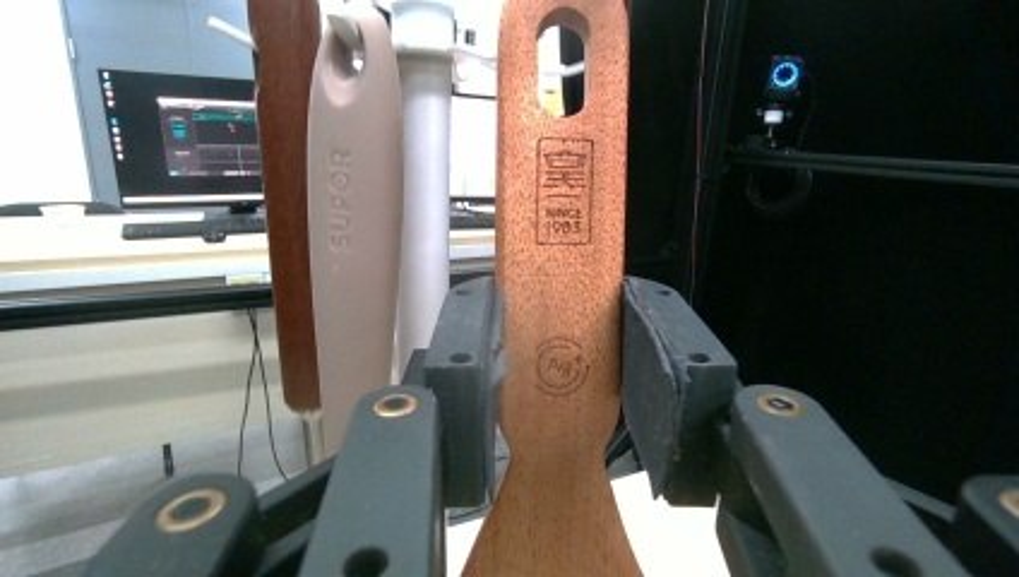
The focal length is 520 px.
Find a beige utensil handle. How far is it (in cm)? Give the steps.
Location: (354, 119)
Opposite edges: (308, 229), (400, 229)
Apparent size = 400 - 308 = 92 px
Physical size ≈ 2.1 cm
Distance = focal length · physical size / apparent size = 520 · 2.1 / 92 = 11.9 cm
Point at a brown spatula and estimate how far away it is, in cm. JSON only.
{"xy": [553, 534], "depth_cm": 9.4}
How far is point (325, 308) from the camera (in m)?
0.13
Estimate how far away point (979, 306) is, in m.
0.97
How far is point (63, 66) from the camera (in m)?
3.20
